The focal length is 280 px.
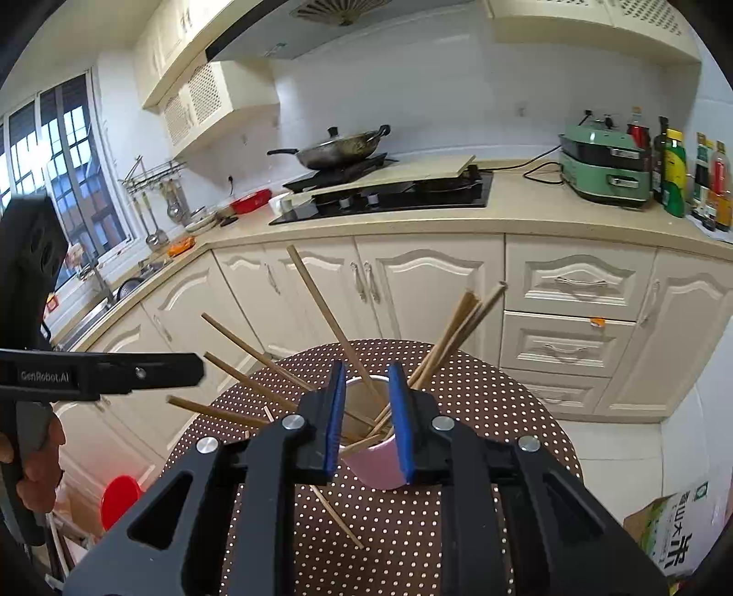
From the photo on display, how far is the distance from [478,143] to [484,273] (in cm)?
63.0

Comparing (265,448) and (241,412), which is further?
(241,412)

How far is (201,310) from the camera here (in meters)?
1.129

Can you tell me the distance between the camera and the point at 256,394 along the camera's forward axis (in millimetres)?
407

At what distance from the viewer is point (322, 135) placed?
1178mm

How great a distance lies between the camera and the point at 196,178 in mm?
1475

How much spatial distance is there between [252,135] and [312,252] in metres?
1.035

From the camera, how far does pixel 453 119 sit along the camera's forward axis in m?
0.896

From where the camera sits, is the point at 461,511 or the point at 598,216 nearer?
the point at 461,511

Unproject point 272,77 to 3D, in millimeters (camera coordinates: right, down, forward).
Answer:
(-470, -1134, 1048)

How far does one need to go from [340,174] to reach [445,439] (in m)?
0.862

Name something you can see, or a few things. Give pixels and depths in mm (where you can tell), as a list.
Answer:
- cup [376,467]: 209 mm
- cardboard box [674,532]

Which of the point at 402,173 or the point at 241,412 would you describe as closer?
the point at 241,412

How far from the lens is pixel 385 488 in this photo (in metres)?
0.244

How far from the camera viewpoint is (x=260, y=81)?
999mm

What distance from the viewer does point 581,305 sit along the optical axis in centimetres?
54.4

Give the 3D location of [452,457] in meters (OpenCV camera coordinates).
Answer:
(0.024, 0.042, 0.064)

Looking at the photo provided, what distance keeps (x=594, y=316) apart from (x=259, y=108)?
1.554 meters
